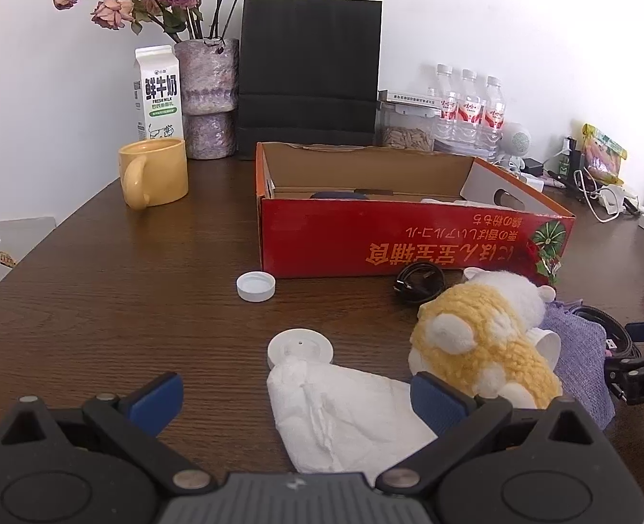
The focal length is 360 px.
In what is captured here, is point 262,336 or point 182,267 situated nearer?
point 262,336

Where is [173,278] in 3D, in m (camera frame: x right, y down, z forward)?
(-0.127, 0.013, 0.289)

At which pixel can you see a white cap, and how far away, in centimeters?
(256, 285), 26.9 centimeters

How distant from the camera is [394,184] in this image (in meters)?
0.50

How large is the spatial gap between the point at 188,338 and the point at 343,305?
117mm

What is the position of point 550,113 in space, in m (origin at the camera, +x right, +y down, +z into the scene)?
(0.592, -0.388, 0.725)

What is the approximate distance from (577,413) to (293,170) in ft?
1.45

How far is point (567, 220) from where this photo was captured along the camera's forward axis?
1.015 ft

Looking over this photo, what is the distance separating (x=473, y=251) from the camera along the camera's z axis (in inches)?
12.16

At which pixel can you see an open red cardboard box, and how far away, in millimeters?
[414, 240], 292 millimeters

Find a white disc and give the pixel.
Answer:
(299,350)

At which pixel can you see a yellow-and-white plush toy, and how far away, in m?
[481,345], 0.156 m

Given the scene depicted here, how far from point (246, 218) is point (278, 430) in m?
0.28

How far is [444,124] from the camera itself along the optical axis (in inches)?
27.33

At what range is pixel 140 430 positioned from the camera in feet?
0.23

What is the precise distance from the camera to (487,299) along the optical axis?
172mm

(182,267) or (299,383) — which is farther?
(182,267)

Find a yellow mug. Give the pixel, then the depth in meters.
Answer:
(153,177), 0.409 meters

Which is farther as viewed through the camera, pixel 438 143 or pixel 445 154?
pixel 438 143

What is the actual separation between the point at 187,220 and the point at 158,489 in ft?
1.23

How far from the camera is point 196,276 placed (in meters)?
0.29

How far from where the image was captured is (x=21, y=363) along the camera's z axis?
0.594 ft

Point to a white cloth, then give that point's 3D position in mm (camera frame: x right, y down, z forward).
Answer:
(342, 412), at (11, 73, 164)
